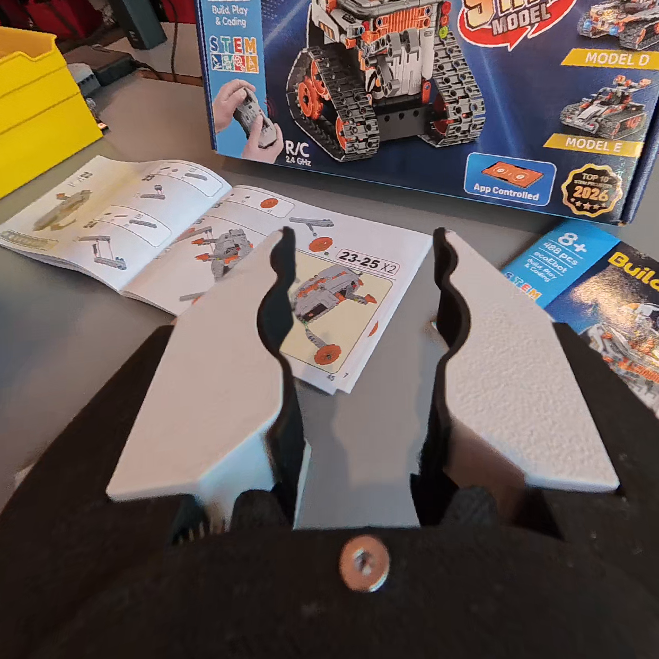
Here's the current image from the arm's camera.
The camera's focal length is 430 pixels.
Measured from the camera, is the spot at pixel (597, 254) farther than the spot at pixel (208, 8)? Yes or no?
no

The spot at pixel (395, 476) — depth?
Around 20.4 cm.

Using depth, how far is the spot at pixel (632, 20) from the spot at pixel (208, 8)?
~27.9 cm

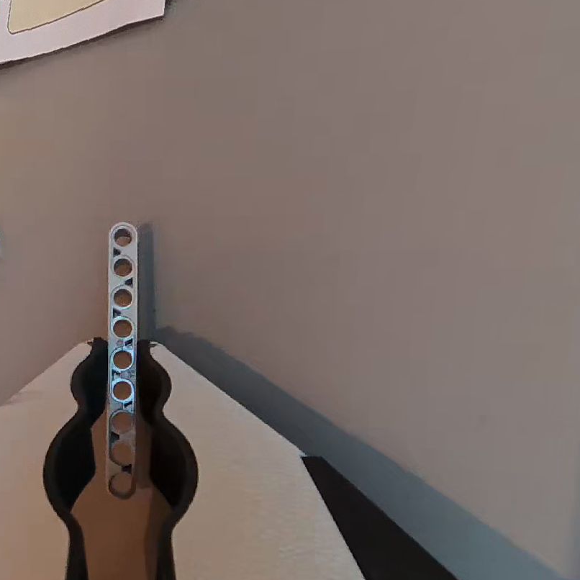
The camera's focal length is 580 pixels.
Measured from the camera, is the spot at pixel (442, 103) farther than the spot at pixel (383, 529)? Yes or no?
yes

The spot at pixel (51, 401) — depth?
Around 10.0 cm.

Using depth, how far is the spot at pixel (442, 103) from the spot at pixel (478, 139)?
~0.9 cm

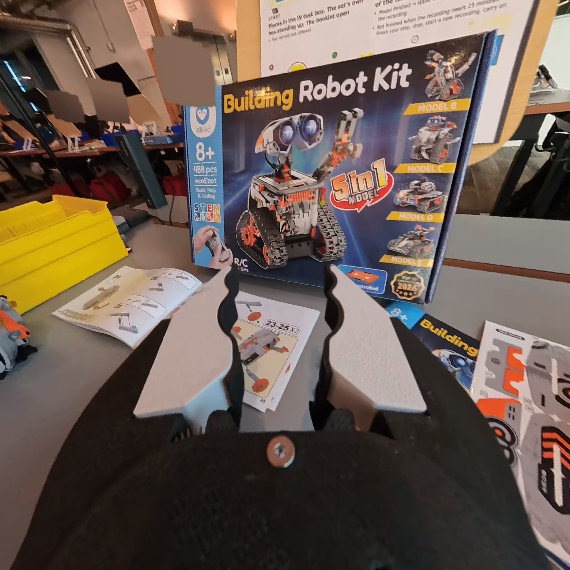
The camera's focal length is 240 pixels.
Measured from the camera, is the spot at pixel (427, 138) farther than the spot at pixel (239, 155)? Yes or no?
no

The spot at pixel (544, 528) — depth?
Around 13.3 cm.

Using depth, how far is the spot at pixel (239, 155) from the spot at pixel (28, 323)?
~37.8 cm

